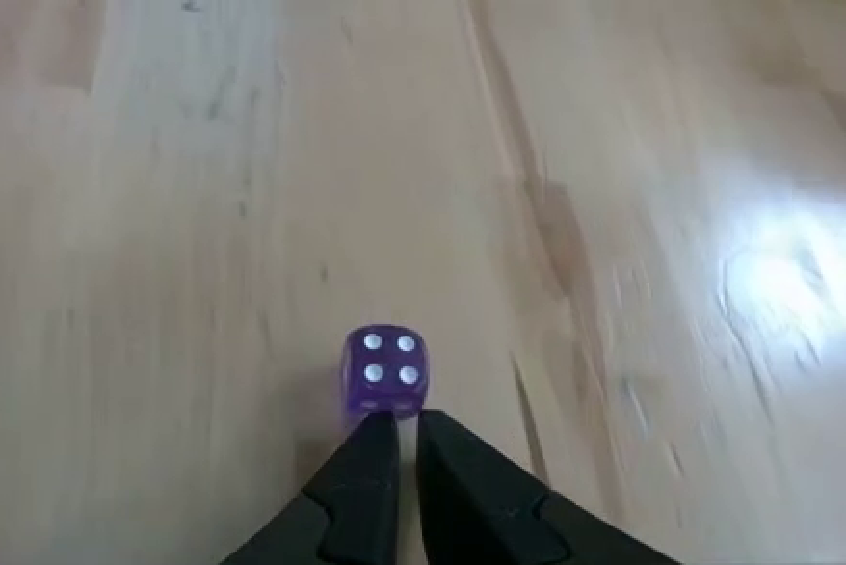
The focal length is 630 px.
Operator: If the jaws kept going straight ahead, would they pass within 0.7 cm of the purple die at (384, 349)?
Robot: no
